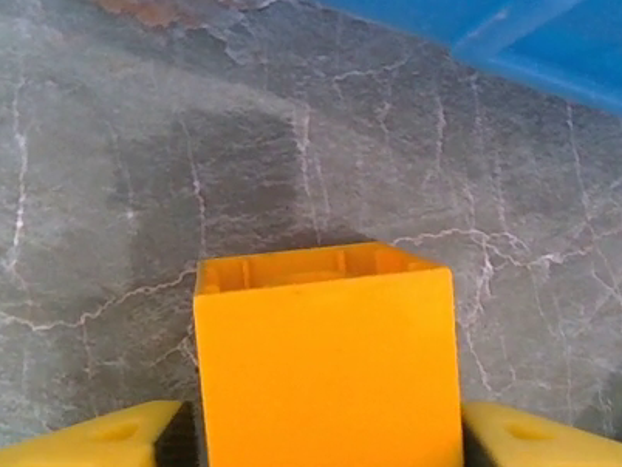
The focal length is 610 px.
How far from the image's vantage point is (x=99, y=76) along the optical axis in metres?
0.096

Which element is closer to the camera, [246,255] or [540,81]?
[540,81]

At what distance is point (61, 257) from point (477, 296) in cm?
7.2

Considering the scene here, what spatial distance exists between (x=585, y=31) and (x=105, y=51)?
0.231 ft

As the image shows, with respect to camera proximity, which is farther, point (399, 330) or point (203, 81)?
point (203, 81)

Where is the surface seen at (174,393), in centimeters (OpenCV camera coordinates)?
(-2.3, 2.7, 10.3)

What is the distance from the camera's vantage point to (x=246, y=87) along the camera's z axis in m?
0.100

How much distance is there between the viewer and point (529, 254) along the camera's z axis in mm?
112

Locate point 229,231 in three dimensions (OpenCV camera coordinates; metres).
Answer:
(-0.014, 0.000, 0.102)

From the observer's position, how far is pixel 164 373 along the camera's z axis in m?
0.102

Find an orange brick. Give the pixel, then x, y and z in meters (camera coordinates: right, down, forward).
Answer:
[327,342], at (0.002, 0.013, 0.075)

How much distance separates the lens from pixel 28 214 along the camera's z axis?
9.6cm

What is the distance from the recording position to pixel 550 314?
0.372 feet

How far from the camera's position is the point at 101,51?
9.6 cm

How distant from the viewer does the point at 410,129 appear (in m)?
0.106

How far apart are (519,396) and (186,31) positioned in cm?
8.8

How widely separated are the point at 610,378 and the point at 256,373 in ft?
0.253
